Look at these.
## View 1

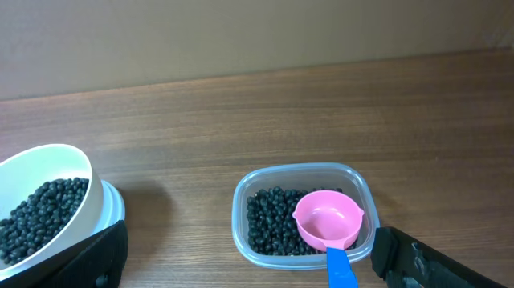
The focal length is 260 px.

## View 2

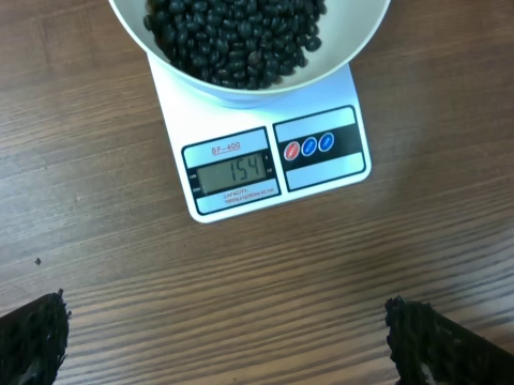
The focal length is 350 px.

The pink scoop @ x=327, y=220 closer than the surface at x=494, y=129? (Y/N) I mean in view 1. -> Y
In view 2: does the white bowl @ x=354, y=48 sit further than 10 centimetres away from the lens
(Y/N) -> Y
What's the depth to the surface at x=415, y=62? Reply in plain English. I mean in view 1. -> 53.4 centimetres.
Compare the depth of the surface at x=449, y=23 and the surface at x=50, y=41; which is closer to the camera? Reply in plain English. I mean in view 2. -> The surface at x=50, y=41 is nearer.
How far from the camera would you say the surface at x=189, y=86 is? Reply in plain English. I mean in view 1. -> The camera is 56.4 centimetres from the surface at x=189, y=86.
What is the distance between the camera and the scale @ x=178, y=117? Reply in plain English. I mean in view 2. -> I'd say 26.0 centimetres.
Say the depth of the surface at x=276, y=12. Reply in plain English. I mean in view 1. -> It's 47.2 centimetres away.
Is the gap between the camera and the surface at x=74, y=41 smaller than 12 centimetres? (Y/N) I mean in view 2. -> N
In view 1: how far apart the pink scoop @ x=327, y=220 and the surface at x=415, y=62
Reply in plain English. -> approx 41.7 centimetres
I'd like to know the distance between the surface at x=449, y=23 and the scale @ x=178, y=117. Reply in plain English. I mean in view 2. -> Around 25.6 centimetres, point to point.
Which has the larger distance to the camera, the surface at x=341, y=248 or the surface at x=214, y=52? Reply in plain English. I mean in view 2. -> Farther: the surface at x=341, y=248
